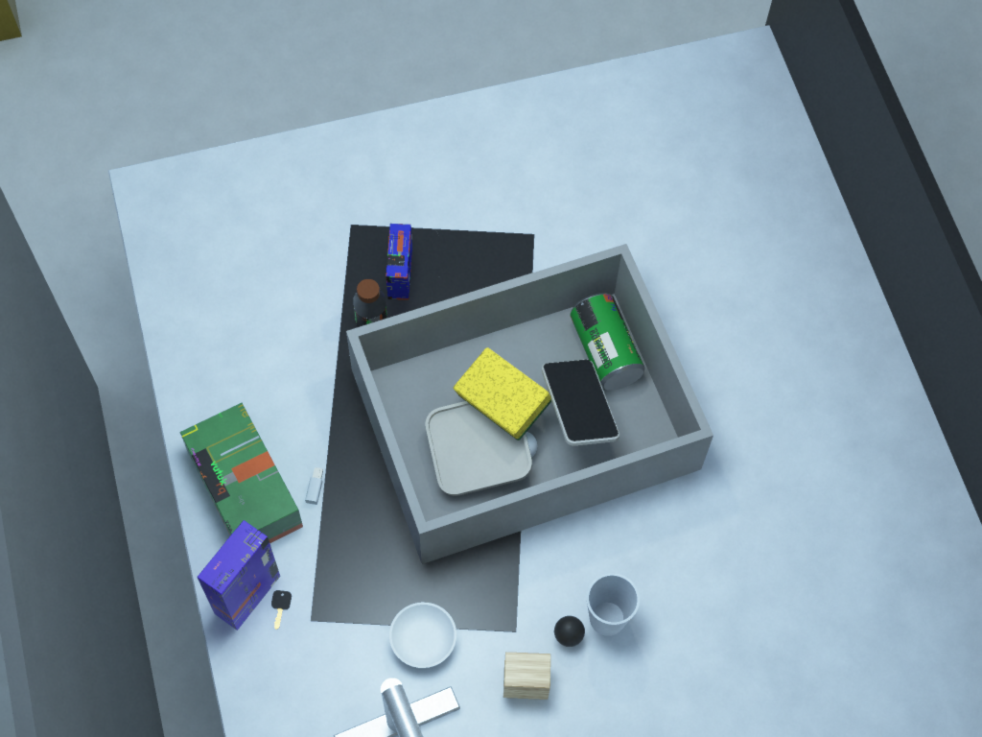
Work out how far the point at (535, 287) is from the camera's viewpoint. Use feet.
7.2
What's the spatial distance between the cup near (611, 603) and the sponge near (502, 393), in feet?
1.0
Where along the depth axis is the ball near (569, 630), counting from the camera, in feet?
6.8
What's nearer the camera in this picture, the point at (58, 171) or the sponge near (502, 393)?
sponge near (502, 393)
